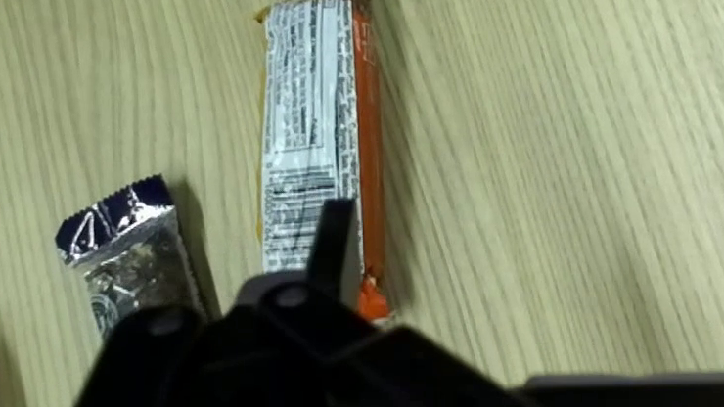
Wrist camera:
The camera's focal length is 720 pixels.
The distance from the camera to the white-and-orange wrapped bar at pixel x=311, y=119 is 242 mm.
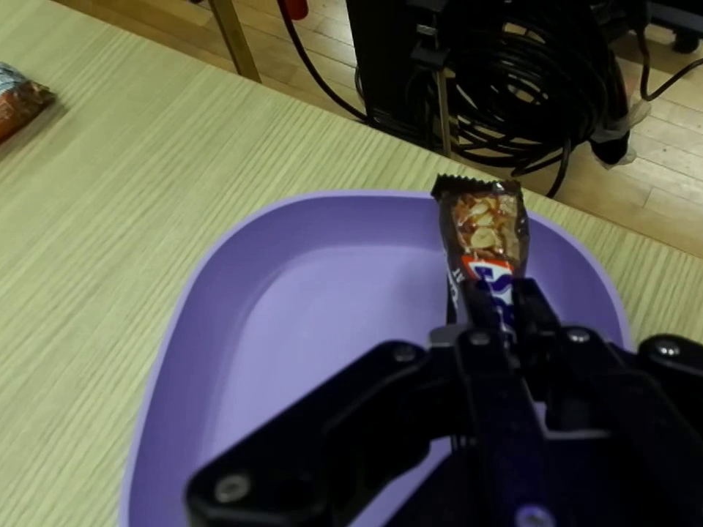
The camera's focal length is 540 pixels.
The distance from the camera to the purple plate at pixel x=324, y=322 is 247 mm.
